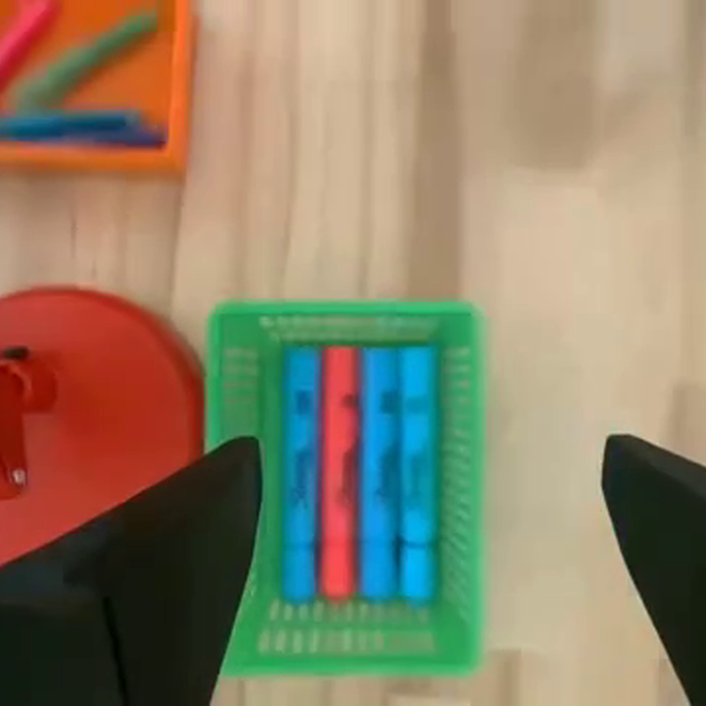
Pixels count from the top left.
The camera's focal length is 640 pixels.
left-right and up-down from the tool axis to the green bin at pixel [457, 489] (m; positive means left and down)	-0.023, 0.094
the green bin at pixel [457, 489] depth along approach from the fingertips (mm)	147
